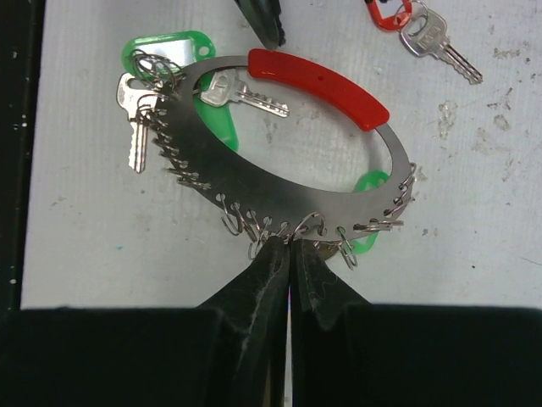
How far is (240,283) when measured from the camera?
0.096 m

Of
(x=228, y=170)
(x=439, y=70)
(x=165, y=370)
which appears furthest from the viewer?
(x=439, y=70)

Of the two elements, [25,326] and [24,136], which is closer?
[25,326]

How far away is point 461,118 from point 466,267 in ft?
0.282

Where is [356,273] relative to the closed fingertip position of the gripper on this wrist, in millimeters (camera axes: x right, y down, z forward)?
(41, 22, 59)

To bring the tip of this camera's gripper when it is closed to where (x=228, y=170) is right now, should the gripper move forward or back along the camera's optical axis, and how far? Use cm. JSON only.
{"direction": "forward", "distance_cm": 2.5}

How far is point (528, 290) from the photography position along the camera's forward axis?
0.674ft

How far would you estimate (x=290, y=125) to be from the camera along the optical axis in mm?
204

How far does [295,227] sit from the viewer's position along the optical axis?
0.168m

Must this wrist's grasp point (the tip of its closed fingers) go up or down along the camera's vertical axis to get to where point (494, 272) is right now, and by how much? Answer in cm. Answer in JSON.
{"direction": "down", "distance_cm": 2.2}

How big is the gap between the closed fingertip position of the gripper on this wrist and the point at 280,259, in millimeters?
30

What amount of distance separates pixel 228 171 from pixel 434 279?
13.3 centimetres

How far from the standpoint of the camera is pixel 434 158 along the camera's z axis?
0.202 meters

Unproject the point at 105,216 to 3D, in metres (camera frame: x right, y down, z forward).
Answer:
(-0.092, 0.007, 0.211)

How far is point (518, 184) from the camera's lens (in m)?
0.202

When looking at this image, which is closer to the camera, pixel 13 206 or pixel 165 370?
pixel 165 370

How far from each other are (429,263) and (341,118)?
0.097 meters

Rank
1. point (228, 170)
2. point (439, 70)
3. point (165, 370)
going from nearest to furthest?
point (165, 370) → point (228, 170) → point (439, 70)

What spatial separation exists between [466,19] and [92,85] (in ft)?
0.690

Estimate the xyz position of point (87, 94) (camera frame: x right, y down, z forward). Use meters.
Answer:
(-0.100, -0.060, 0.207)

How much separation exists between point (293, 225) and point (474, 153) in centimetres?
11.7

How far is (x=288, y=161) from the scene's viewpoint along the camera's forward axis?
0.673 ft

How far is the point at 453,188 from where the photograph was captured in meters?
0.203

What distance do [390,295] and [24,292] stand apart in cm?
20.8

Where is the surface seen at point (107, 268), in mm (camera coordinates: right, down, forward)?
(-91, 36, 212)

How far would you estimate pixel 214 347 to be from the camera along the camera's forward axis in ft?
0.137

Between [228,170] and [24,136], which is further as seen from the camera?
[24,136]
